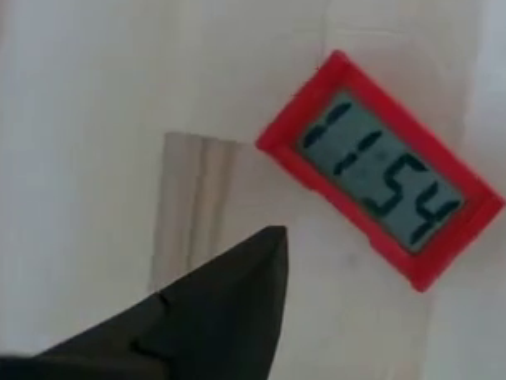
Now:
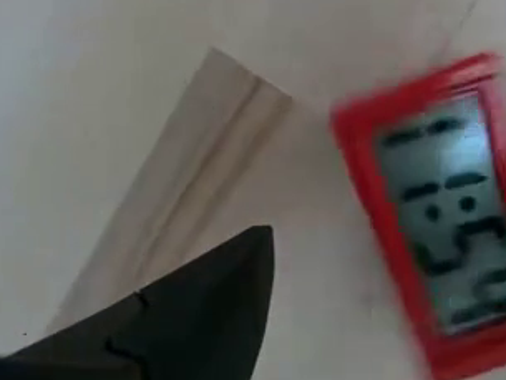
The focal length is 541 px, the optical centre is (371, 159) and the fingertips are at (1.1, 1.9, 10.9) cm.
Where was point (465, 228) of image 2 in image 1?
[388, 172]
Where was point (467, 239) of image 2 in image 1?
[394, 179]
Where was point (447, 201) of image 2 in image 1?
[367, 160]
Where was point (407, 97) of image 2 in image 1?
[300, 105]
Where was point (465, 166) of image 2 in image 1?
[365, 131]
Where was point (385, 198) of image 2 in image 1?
[324, 178]
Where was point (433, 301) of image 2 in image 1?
[393, 232]
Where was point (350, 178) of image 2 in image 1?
[293, 176]
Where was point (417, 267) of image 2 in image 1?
[371, 215]
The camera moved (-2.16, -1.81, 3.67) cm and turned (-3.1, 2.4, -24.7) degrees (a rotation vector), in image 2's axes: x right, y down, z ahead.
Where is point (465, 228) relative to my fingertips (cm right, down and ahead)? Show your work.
In image 1: (388, 172)
Lens distortion: small
With the camera's turn undone = (388, 172) rotated by (3.1, -2.4, 24.7) degrees = (365, 145)
Parallax in x = 365 - 465 = -100 px
Pixels from centre = 365 - 371 = -6 px
Depth = (focal length * move right - pixels from centre * move ahead) / parallax = (541 * (-2.16) - (-6) * 3.67) / (-100) = (-1168.56 - (-22.02)) / (-100) = -1146.54 / (-100) = 11.5 cm
Right of the camera = (x - centre x) * depth / focal length = (465 - 371) * 11.5 / 541 = 2.0 cm
Down from the camera = (y - centre y) * depth / focal length = (228 - 159) * 11.5 / 541 = 1.5 cm
From the fingertips = (right, down, depth) - fingertips = (2.0, 1.5, 11.5) - (1.1, 1.9, 10.9) = (0.9, -0.4, 0.6) cm
If I closed now, would that point be between the fingertips? maybe
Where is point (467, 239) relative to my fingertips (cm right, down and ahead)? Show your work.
In image 1: (394, 179)
Lens distortion: small
With the camera's turn undone = (394, 179) rotated by (3.1, -2.4, 24.7) degrees = (368, 154)
Parallax in x = 368 - 467 = -99 px
Pixels from centre = 368 - 371 = -3 px
Depth = (focal length * move right - pixels from centre * move ahead) / parallax = (541 * (-2.16) - (-3) * 3.67) / (-99) = (-1168.56 - (-11.01)) / (-99) = -1157.55 / (-99) = 11.7 cm
Right of the camera = (x - centre x) * depth / focal length = (467 - 371) * 11.7 / 541 = 2.1 cm
Down from the camera = (y - centre y) * depth / focal length = (239 - 159) * 11.7 / 541 = 1.7 cm
From the fingertips = (right, down, depth) - fingertips = (2.1, 1.7, 11.7) - (1.1, 1.9, 10.9) = (1.0, -0.2, 0.8) cm
If I closed now, would that point be between the fingertips? maybe
